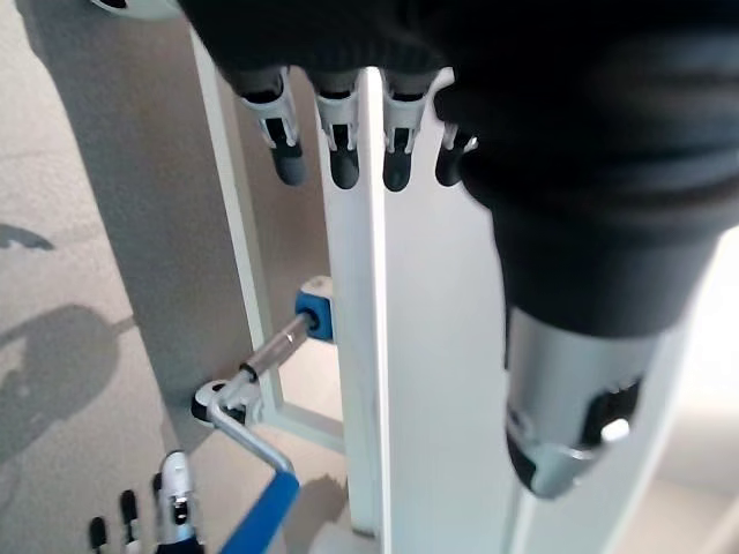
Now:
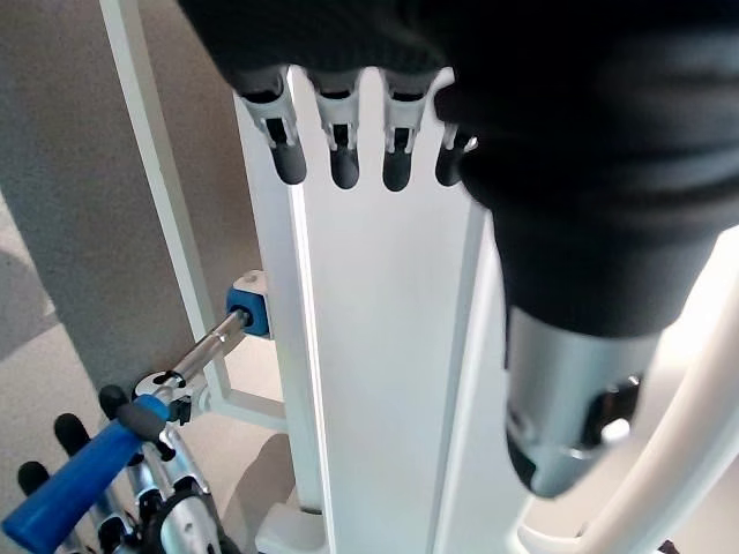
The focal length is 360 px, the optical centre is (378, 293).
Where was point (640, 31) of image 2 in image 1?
on the gripper
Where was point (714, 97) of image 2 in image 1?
on the gripper
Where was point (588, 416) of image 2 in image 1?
on the gripper
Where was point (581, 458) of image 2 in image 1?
on the gripper
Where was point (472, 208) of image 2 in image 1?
hidden
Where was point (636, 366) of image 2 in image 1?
on the gripper
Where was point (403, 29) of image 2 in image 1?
on the gripper
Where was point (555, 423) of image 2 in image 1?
on the gripper
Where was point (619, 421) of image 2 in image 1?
on the gripper
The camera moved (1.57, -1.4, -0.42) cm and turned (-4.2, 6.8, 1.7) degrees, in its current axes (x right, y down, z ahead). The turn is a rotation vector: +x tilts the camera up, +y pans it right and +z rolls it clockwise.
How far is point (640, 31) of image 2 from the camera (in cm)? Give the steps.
In image 1: it moves with the camera, so can't triangulate
Depth by eye ≈ 3.8 cm
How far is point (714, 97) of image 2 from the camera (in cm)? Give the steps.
In image 1: it moves with the camera, so can't triangulate
Depth by eye ≈ 4.0 cm
